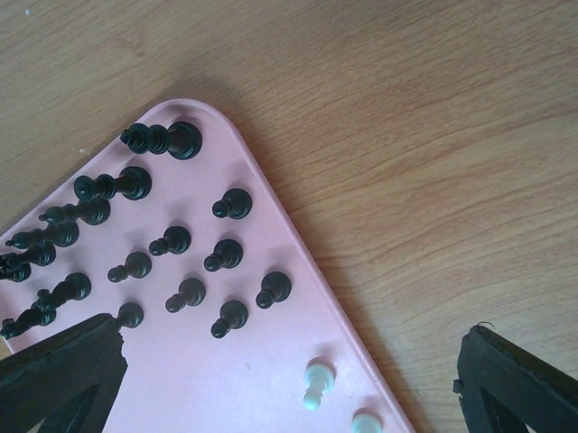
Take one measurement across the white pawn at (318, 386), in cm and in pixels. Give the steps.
True span: about 2.2 cm
Opposite edges: (317, 407), (321, 363)
Span in pixels = sqrt((321 - 317)^2 + (407 - 363)^2) = 44 px
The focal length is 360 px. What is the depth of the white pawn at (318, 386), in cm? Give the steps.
Depth = focal length * true span / span in pixels = 360 * 2.2 / 44 = 18.0 cm
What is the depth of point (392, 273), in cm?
17.0
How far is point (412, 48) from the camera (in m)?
0.15
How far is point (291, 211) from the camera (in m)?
0.18
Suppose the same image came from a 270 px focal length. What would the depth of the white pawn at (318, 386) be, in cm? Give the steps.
Depth = focal length * true span / span in pixels = 270 * 2.2 / 44 = 13.5 cm
